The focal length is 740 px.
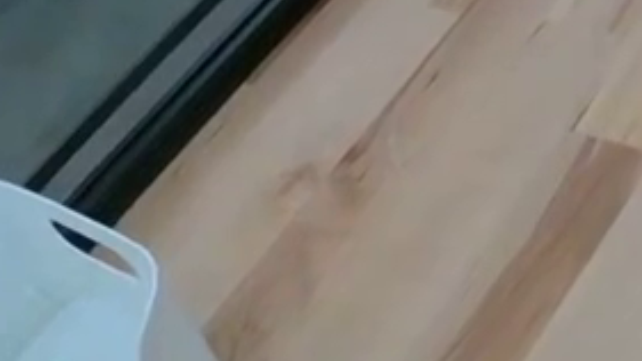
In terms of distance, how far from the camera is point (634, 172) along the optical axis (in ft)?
1.00

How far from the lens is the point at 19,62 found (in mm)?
2412

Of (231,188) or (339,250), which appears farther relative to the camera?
(231,188)

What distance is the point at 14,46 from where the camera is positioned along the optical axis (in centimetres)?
249.9

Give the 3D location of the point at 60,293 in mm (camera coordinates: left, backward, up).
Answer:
(120, -336, -52)

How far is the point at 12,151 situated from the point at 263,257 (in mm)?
1965

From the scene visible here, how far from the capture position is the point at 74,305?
0.34 metres

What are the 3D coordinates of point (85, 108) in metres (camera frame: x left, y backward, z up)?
(0.661, -2.120, 0.197)

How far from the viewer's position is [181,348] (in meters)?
0.26

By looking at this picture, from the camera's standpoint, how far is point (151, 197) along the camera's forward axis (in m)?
0.40

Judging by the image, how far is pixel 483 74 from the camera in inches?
14.70

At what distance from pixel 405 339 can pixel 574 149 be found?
0.11 m

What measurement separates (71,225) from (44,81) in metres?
2.14

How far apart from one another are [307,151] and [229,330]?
0.10 meters

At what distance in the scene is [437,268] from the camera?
1.006 ft

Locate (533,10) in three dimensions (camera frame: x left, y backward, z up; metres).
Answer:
(-0.109, -0.391, 0.086)

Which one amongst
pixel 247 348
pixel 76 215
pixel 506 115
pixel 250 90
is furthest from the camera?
pixel 250 90

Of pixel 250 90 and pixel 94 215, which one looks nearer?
pixel 94 215

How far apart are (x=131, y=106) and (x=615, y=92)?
1829 mm

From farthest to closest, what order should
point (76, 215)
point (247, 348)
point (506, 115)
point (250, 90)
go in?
point (250, 90) > point (506, 115) > point (247, 348) > point (76, 215)

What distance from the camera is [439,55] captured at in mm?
393

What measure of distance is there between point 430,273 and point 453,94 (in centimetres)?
10.4
